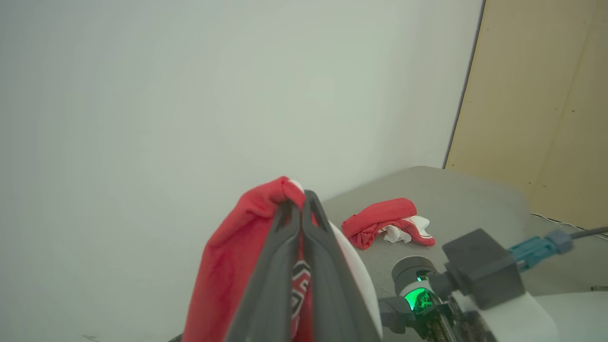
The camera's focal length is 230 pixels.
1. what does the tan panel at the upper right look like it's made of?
It looks like wood or a wood-based board.
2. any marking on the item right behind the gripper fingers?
Yes, there's a dark and white printed design on it, partly hidden by the fingers.
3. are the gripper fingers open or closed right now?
The fingers look closed, with their tips together at the top edge of the cloth.
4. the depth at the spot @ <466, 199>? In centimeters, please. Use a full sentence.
The camera is separated from the spot @ <466, 199> by 83.0 cm.
